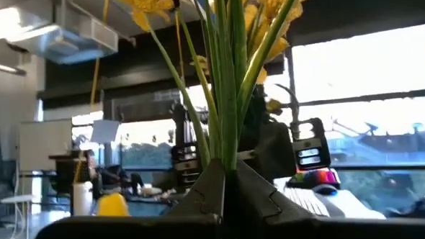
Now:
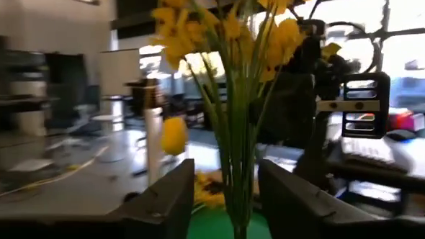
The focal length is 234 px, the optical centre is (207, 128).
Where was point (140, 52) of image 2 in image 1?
[73, 122]
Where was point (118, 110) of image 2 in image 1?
[37, 188]
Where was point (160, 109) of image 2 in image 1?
[90, 184]
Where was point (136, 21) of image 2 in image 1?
[68, 92]
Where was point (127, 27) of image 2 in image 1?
[57, 98]
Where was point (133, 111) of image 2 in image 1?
[55, 189]
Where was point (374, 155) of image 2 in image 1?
[313, 210]
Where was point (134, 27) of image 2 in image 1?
[65, 98]
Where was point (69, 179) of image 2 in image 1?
out of view
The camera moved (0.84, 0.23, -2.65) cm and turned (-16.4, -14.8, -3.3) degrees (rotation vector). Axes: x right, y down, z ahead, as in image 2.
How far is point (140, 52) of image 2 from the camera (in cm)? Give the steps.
Match in image 1: (73, 122)
Lens distortion: small
Corrected for the turn = (73, 122) rotated by (16.4, 14.8, 3.3) degrees = (142, 51)
Disparity in x = 142 - 140 = 2 px, too small to triangulate
Estimated depth ≈ 397.0 cm
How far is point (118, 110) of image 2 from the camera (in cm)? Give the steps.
Match in image 1: (37, 188)
Lens distortion: small
Corrected for the turn = (37, 188) rotated by (16.4, 14.8, 3.3) degrees = (118, 109)
Disparity in y = 109 - 110 = -1 px, too small to triangulate
Estimated depth ≈ 447.8 cm
